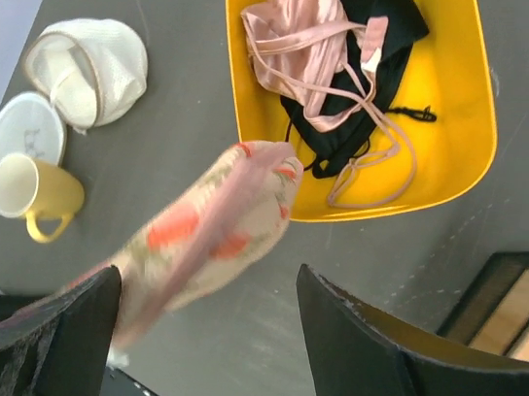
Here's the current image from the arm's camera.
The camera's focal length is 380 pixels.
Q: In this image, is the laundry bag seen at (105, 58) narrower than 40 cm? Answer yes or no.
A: yes
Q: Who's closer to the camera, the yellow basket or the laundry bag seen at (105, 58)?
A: yellow basket
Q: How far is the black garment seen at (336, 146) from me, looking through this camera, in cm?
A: 42.4
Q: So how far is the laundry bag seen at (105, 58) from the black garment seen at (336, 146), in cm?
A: 30.4
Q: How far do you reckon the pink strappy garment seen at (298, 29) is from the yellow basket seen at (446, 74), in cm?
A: 16.0
